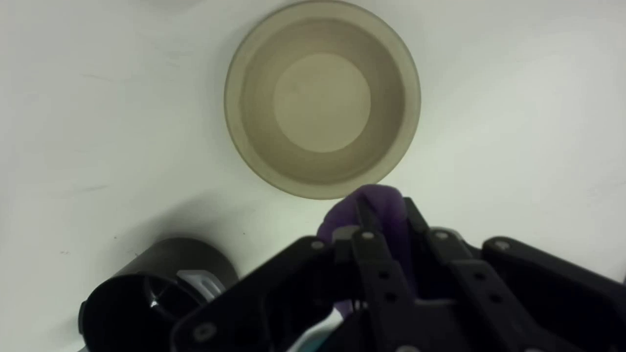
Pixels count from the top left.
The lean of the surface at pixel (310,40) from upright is 37°.
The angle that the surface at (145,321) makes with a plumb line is 7°.
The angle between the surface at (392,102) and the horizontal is 55°.
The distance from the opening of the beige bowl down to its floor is 4 cm.
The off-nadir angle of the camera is 13°.
